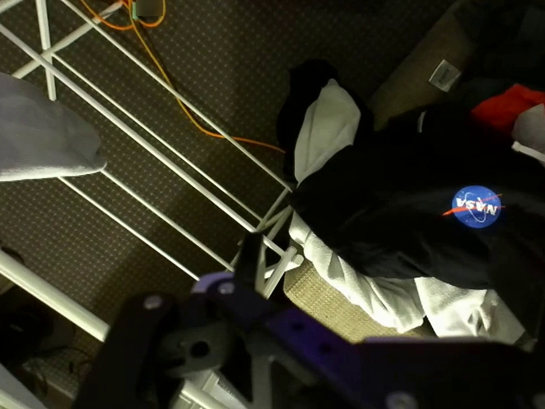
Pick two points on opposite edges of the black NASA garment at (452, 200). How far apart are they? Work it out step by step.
Real size: about 25.3 cm
Edge pixels: (390, 277), (505, 138)
Apparent size = sqrt((505 - 390)^2 + (277 - 138)^2) = 180 px
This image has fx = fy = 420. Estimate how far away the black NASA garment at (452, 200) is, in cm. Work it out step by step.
Distance = focal length * real size / apparent size = 420 * 25.3 / 180 = 59.0 cm
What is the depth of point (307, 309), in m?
0.710
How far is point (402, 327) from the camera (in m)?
0.663
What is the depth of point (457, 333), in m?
0.714
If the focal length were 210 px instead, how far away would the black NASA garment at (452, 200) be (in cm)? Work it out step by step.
Distance = focal length * real size / apparent size = 210 * 25.3 / 180 = 29.5 cm
